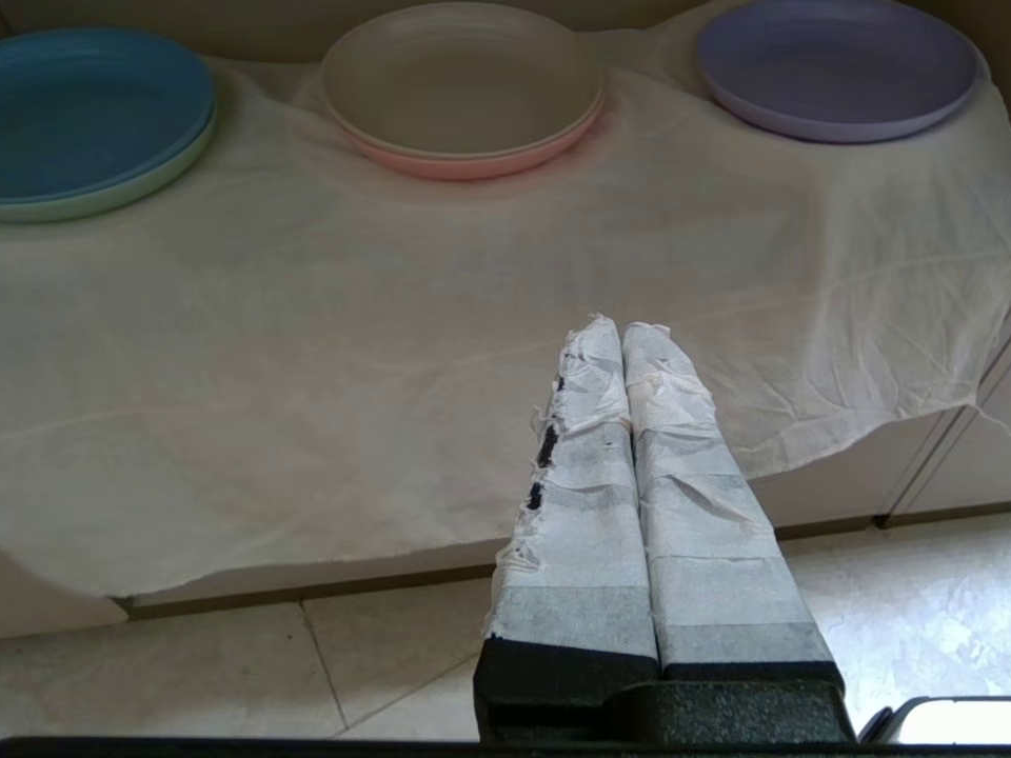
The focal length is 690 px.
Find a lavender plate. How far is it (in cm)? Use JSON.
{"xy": [838, 67], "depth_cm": 51.8}
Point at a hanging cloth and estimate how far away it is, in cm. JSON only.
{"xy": [415, 346], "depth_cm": 41.9}
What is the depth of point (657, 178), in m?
0.461
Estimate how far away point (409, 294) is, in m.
0.421
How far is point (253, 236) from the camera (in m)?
0.424
